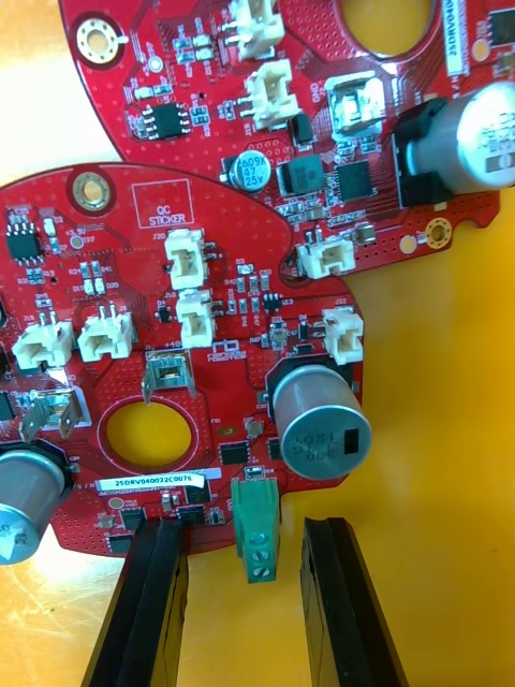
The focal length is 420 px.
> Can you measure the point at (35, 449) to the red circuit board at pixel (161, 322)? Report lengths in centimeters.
I get 4.2 cm.
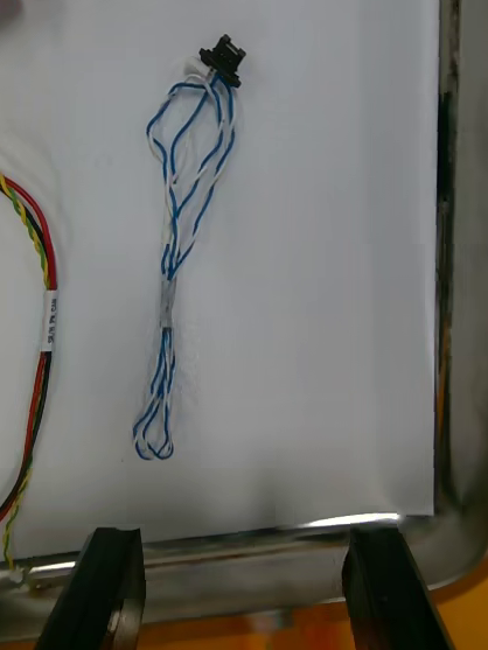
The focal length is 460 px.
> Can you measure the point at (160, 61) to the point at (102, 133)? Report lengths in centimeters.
I get 3.0 cm.
